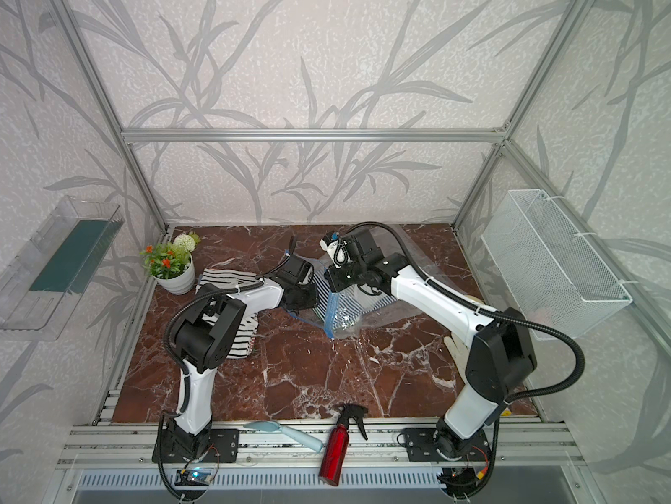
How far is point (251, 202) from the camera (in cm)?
119.4
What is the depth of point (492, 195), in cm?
106.6
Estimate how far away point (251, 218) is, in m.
1.257
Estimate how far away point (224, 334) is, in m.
0.525
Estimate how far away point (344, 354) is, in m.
0.901
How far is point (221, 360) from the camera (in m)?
0.549
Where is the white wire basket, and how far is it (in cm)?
(556, 278), 65.6 cm
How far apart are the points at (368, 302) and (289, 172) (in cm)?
52.1
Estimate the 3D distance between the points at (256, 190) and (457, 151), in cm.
70.6
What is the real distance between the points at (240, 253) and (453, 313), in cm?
80.2
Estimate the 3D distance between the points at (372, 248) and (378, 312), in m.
0.347
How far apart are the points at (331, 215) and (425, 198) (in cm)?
36.6
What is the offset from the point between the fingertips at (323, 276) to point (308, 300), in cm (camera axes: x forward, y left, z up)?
1.6, 4.2, -7.1
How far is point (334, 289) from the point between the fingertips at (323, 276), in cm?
11.1
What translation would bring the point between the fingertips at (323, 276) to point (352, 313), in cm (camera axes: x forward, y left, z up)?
8.9, -9.5, -12.3
